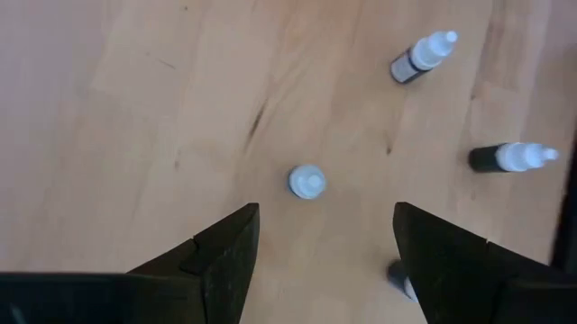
[request] How far ahead of your fingertips is the bottle located at column 424, row 57, counting only the way the gripper faces, in cm? Just the number.
[reply] 8.0
[request] Tell me the sideways distance I'd have to cover to line up with the bottle located at column 424, row 57. I need it in cm.
[reply] 6.5 to the right
[request] Where is the bottle located at column 424, row 57 vertically relative to where my hand is pointing, in the wrist camera image, in cm?
[reply] 5.7 up
